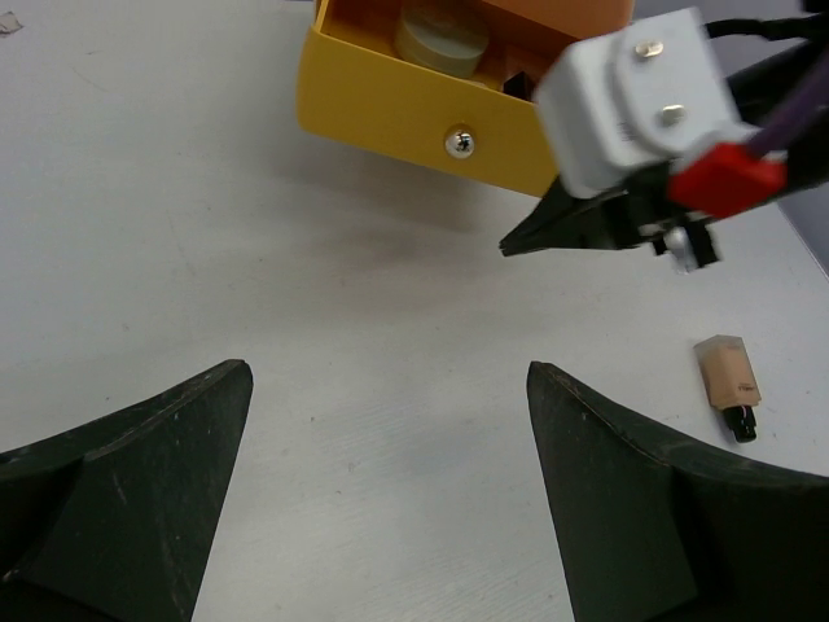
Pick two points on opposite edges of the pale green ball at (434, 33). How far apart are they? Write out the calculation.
True size ~ 7.1 cm
Endpoints: (400, 22), (485, 51)
Size in the image = sqrt((485 - 400)**2 + (51 - 22)**2) = 90 px
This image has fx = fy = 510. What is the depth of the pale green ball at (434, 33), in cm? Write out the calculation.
Distance = focal length * true size / size in the image = 510 * 7.1 / 90 = 40.2 cm
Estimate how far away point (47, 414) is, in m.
0.33
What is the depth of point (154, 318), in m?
0.37
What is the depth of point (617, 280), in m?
0.53
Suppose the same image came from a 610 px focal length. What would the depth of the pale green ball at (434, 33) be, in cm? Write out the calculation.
Distance = focal length * true size / size in the image = 610 * 7.1 / 90 = 48.1 cm
